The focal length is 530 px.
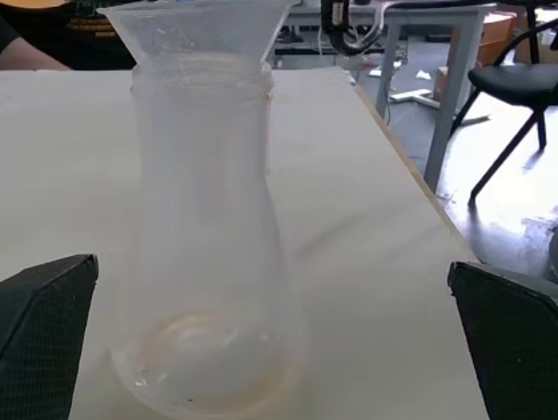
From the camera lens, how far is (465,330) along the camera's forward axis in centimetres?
10.0

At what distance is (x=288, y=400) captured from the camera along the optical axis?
8.92 inches

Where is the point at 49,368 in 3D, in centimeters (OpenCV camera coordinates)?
(-3.3, 2.3, 7.1)

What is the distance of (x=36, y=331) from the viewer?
0.07 m

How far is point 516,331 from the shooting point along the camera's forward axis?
8.1 cm

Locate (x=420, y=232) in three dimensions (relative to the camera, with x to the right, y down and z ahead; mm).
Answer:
(98, 16, 375)

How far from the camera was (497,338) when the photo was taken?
8.7 centimetres

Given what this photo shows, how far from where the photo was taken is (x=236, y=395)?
226 millimetres

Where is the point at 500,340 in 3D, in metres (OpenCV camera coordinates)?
(0.035, 0.021, 0.086)

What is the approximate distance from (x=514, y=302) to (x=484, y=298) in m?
0.01

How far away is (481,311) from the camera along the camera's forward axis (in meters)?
0.09

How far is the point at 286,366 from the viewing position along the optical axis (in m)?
0.24

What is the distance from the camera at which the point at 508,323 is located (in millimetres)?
84
